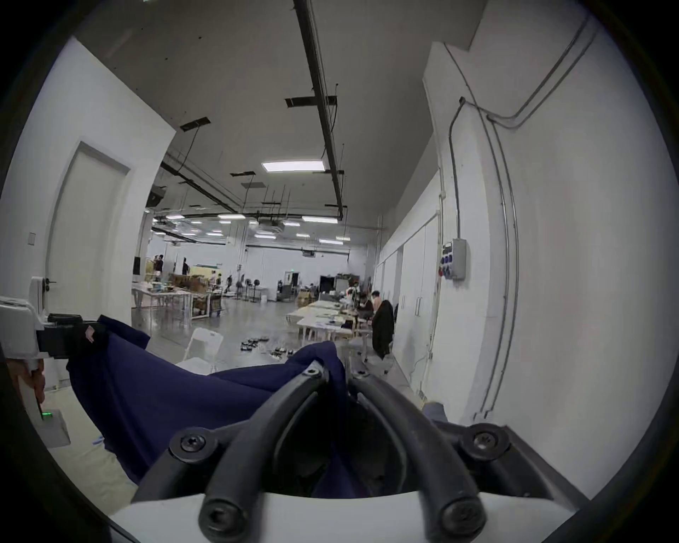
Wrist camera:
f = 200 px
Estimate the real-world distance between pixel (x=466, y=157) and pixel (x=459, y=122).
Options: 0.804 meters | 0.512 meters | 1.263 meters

0.512 meters

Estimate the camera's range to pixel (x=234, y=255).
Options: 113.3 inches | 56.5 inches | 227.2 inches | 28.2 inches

227.2 inches

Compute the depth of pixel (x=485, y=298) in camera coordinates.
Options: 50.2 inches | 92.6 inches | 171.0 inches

50.2 inches

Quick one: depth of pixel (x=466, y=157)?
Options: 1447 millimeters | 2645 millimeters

1447 millimeters

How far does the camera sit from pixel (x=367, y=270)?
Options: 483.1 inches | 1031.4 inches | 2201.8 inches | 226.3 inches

226.3 inches

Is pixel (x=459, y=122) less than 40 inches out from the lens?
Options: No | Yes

No

